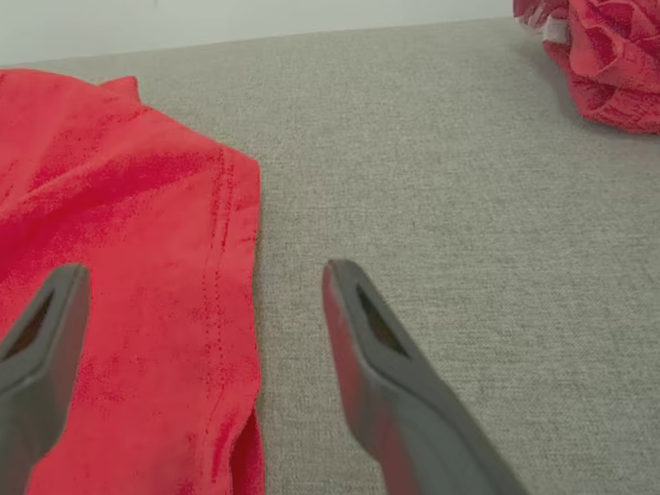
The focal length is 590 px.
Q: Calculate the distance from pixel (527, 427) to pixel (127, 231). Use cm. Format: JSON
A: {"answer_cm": 15.7}
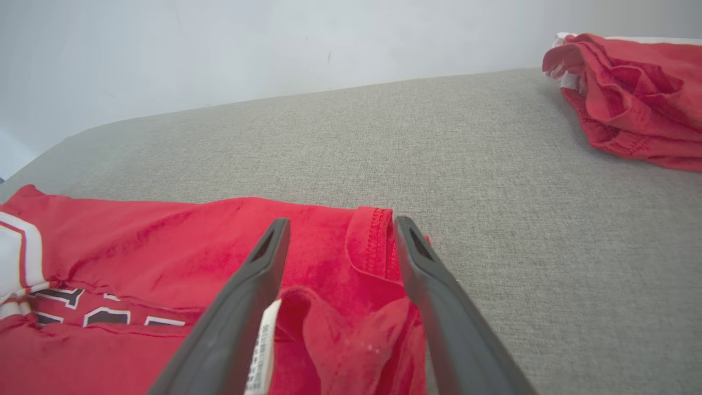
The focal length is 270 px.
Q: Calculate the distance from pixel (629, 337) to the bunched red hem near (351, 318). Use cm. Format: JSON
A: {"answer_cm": 12.8}
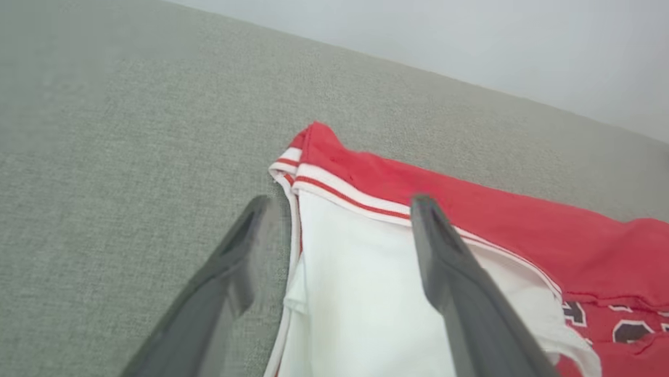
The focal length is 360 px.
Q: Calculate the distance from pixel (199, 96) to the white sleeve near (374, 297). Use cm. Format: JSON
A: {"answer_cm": 18.2}
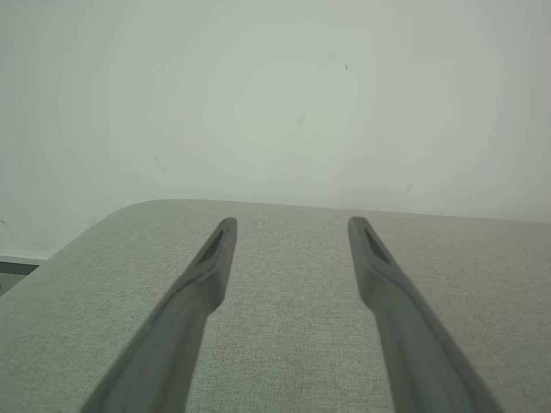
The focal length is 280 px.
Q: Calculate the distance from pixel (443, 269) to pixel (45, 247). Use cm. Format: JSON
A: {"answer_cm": 94.7}
